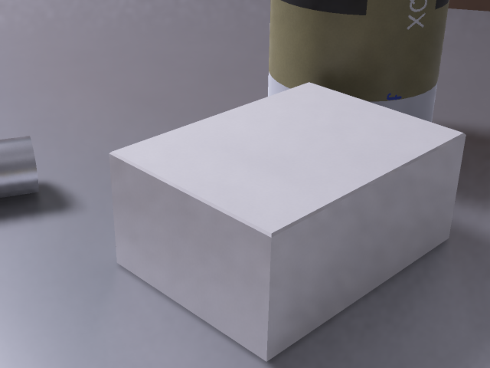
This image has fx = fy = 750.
How far off is pixel 432,238 from whoever took this picture? Use inches. Roughly is fine. Leave out the unit.
12

Which is the more distant of pixel 246,133 and the box at pixel 283,209?
pixel 246,133

For pixel 312,195 and pixel 298,44, which is farther from the camera?
pixel 298,44

So how far away from us is pixel 88,357 in this picture? Use inches. Roughly is fine. Leave out the unit.
10

For this image, is pixel 197,329 less than 7 inches away from the camera?
no

Length of the straight line joining the box at pixel 283,209 and pixel 432,238? Use inches. Roughly is fine. Leave out the unit.
4

From where this photo was taken, how far away is pixel 162,341? Use inches. Roughly is fine. Leave out the unit.
10

